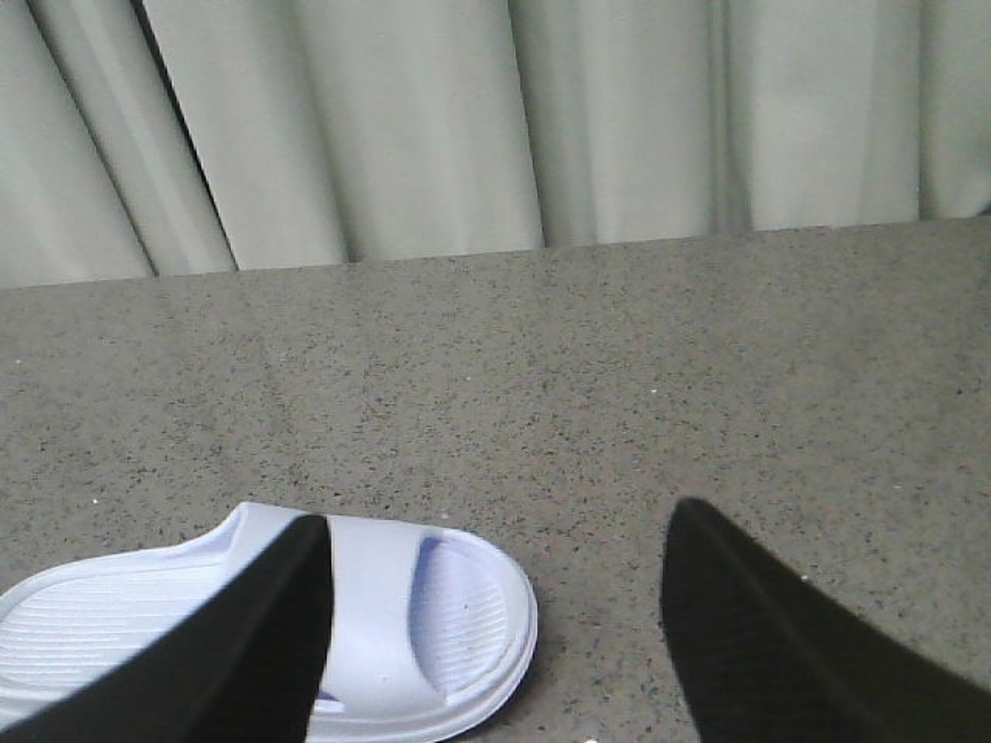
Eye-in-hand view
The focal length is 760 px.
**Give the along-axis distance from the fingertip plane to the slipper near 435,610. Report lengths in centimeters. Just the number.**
16.5

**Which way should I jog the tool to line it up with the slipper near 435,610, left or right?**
left

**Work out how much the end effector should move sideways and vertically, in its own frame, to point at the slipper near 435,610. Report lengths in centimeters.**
2.6 to the left, then 14.3 down

